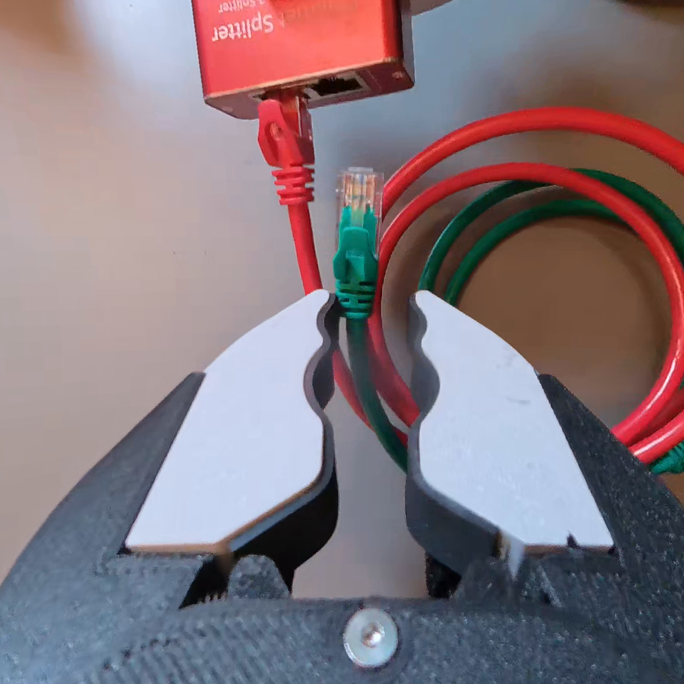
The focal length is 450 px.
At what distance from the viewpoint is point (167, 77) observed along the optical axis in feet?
0.605

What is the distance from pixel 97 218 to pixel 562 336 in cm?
19.5

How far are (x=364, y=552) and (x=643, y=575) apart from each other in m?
0.144

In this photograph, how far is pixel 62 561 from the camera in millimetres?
65

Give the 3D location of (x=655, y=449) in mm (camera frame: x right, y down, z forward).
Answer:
(103, 35, 141)

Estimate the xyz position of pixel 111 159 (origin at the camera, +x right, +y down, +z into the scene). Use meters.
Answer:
(-0.091, -0.074, 0.186)

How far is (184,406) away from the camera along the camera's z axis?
0.089m

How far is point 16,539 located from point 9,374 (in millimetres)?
65

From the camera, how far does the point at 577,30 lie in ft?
0.582

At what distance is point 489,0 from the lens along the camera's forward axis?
0.178 metres

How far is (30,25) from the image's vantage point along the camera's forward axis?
18.5 centimetres

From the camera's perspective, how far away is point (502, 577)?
0.192 ft

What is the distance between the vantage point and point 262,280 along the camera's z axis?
7.32 inches
